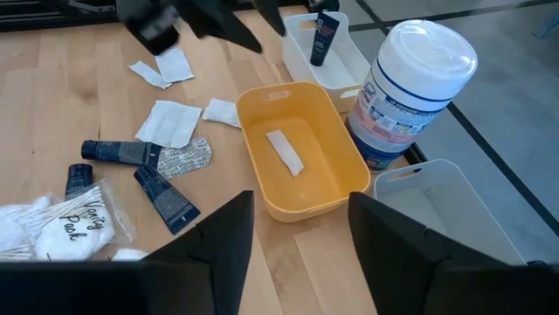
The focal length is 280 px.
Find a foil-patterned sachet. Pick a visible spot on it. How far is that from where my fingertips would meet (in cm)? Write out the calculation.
Where the fingertips would meet: at (305, 203), depth: about 10.9 cm
Foil-patterned sachet: at (184, 157), depth: about 44.2 cm
Forward = object depth - fingertip depth = 44.2 - 10.9 = 33.3 cm
Right of the fingertips: about -15.6 cm
Down from the fingertips: about -1.5 cm
Distance = sqrt(forward^2 + right^2 + down^2) = sqrt(33.3^2 + (-15.6)^2 + (-1.5)^2) = 36.8 cm
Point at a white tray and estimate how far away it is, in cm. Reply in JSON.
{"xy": [348, 63], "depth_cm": 58.0}
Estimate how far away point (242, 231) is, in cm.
8.3
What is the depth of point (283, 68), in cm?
57.8
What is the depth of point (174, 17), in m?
0.257
